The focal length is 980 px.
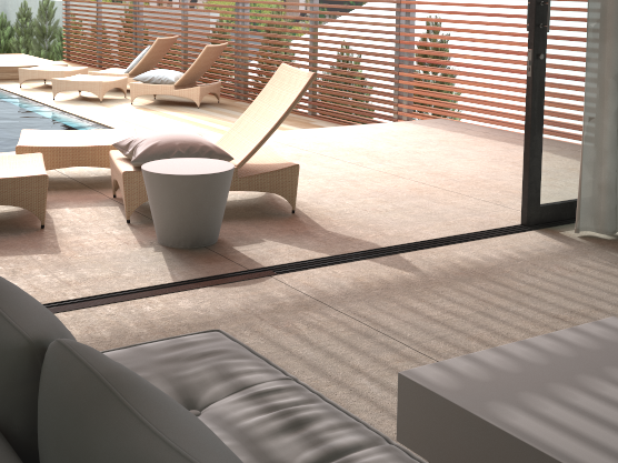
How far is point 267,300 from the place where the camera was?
4.21m

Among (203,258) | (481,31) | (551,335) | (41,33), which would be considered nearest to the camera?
(551,335)

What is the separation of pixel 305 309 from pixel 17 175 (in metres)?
2.07

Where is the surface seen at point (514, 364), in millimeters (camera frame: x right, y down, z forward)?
(588, 377, 2882)

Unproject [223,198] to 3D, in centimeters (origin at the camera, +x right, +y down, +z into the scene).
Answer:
(-43, -17, 506)

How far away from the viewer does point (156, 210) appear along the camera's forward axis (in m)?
5.02

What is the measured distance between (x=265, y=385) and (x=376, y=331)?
5.16ft

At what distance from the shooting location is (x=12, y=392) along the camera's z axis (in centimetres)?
132

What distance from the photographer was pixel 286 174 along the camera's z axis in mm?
5731

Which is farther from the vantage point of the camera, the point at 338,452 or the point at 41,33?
the point at 41,33

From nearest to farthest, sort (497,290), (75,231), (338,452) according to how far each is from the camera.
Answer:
(338,452)
(497,290)
(75,231)

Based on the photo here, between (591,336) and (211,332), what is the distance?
1.21 metres

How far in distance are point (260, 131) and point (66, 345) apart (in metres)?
4.59

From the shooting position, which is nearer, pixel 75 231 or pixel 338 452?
pixel 338 452

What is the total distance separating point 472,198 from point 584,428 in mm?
3864

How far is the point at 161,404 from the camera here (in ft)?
3.66

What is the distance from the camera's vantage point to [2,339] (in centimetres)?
136

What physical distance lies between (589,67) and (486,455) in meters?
3.10

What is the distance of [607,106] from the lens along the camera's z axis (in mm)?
5097

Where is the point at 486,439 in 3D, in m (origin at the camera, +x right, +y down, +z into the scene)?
(0.44, 0.51, 2.54)

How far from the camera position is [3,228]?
540 centimetres

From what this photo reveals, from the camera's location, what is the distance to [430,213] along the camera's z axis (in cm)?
585

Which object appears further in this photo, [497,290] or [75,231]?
[75,231]
